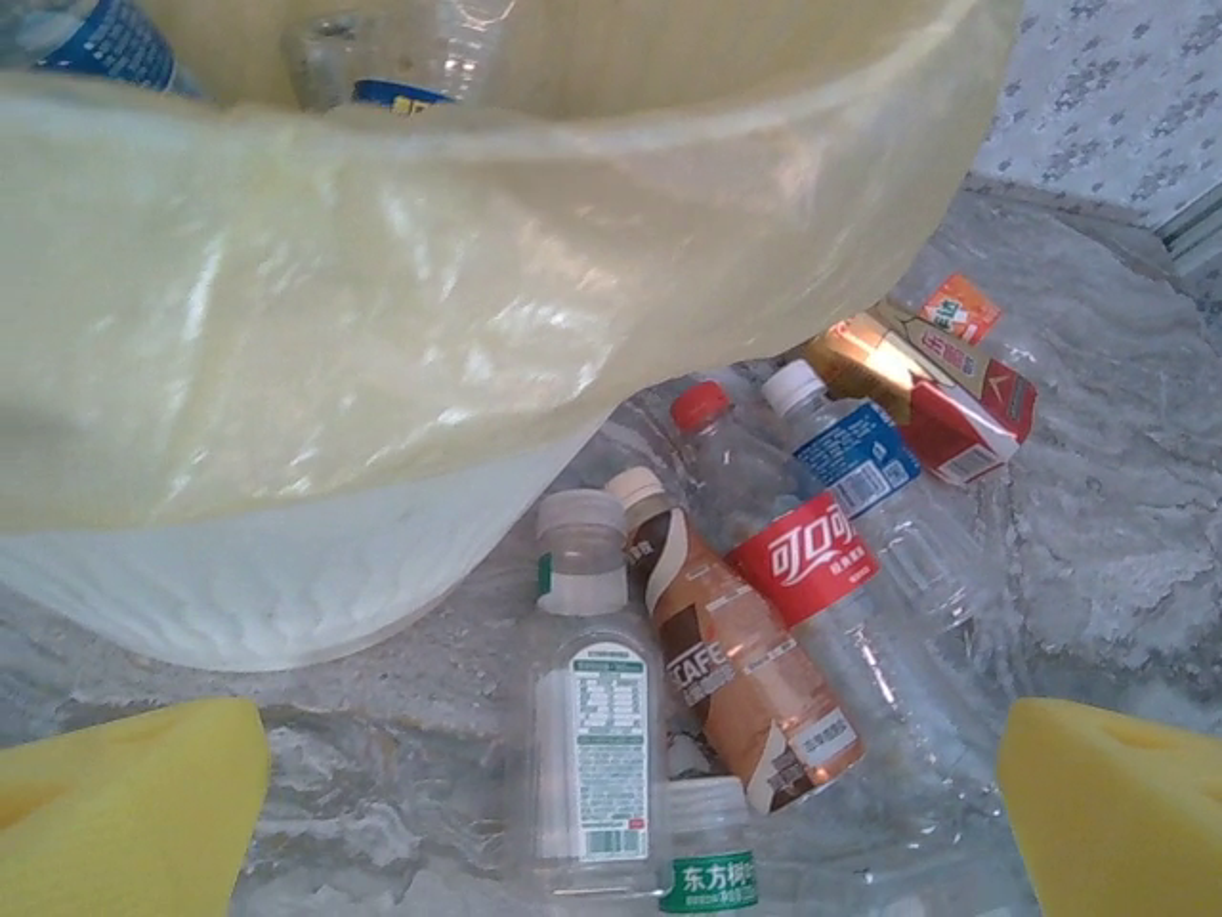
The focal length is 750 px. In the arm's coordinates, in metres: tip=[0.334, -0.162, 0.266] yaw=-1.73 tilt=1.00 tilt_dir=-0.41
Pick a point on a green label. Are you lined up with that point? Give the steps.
Green label: pixel (711, 883)
Going straight down, the gripper lands at: (413, 831)
Error right in the picture ~ 0.108 m
Error up in the picture ~ -0.018 m
Picture right, in the arm's axes = (cos(yaw), sin(yaw)) = (cos(-1.73), sin(-1.73)) = (-0.159, -0.987)
Picture up, in the arm's axes = (-sin(yaw), cos(yaw)) = (0.987, -0.159)
Move = error right * picture right + error up * picture up = 0.108 * (-0.159, -0.987) + (-0.018) * (0.987, -0.159) = (-0.035, -0.104) m
Goal = tip + move = (0.334, -0.162) + (-0.035, -0.104) = (0.299, -0.266) m
Length of the move = sqrt((-0.035)**2 + (-0.104)**2) = 0.110 m
Lined up (within 0.02 m)? 0.110 >= 0.02, so no
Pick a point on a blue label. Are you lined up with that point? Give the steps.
Blue label: pixel (860, 457)
Going straight down, the gripper lands at: (413, 831)
Error right in the picture ~ 0.194 m
Error up in the picture ~ 0.172 m
Picture right, in the arm's axes = (cos(yaw), sin(yaw)) = (cos(-1.73), sin(-1.73)) = (-0.159, -0.987)
Picture up, in the arm's axes = (-sin(yaw), cos(yaw)) = (0.987, -0.159)
Move = error right * picture right + error up * picture up = 0.194 * (-0.159, -0.987) + 0.172 * (0.987, -0.159) = (0.139, -0.219) m
Goal = tip + move = (0.334, -0.162) + (0.139, -0.219) = (0.473, -0.381) m
Length of the move = sqrt(0.139**2 + (-0.219)**2) = 0.259 m
Lined up (within 0.02 m)? 0.259 >= 0.02, so no
